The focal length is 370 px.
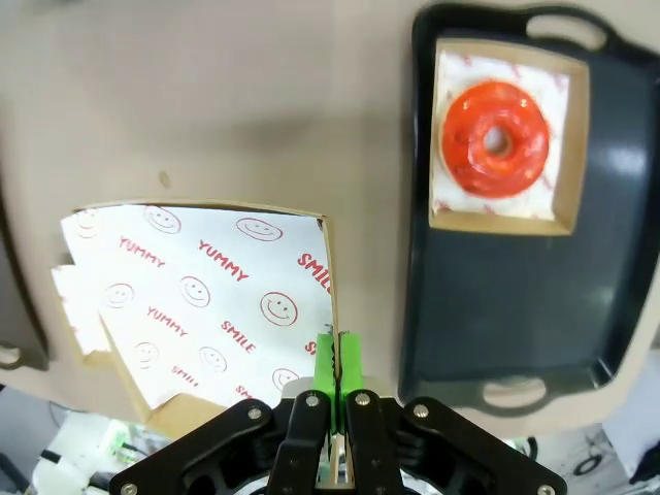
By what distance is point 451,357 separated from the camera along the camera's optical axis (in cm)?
37.8

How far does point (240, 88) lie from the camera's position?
11.38 inches

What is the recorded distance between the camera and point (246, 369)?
16.3 cm

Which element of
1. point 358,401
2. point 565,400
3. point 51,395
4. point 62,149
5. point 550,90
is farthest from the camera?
point 51,395

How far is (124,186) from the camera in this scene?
32.9cm

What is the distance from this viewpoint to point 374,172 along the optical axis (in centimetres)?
31.2

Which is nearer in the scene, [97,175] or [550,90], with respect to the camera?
[550,90]

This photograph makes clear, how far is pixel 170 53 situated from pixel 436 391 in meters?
0.436

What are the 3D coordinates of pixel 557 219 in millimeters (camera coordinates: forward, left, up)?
(290, -201, 34)

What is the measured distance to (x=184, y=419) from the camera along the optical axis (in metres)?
0.182

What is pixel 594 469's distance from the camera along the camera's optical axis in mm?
1868

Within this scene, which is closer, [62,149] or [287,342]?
[287,342]

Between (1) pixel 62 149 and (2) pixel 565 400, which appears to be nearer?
(1) pixel 62 149

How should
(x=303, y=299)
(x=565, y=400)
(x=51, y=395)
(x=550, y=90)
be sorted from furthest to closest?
(x=51, y=395) > (x=565, y=400) > (x=550, y=90) > (x=303, y=299)

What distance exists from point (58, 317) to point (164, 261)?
1.320 feet

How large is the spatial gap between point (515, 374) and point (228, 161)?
38.4 centimetres

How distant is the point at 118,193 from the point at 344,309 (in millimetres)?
259

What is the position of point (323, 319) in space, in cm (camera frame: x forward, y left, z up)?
(14.3, 0.3, -2.4)

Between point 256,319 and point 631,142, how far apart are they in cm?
37.6

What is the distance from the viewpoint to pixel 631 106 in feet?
0.846

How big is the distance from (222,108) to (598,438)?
8.485ft

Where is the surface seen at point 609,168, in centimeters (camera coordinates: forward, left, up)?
(28.5, -27.1, 8.6)

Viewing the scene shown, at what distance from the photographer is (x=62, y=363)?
1.450ft
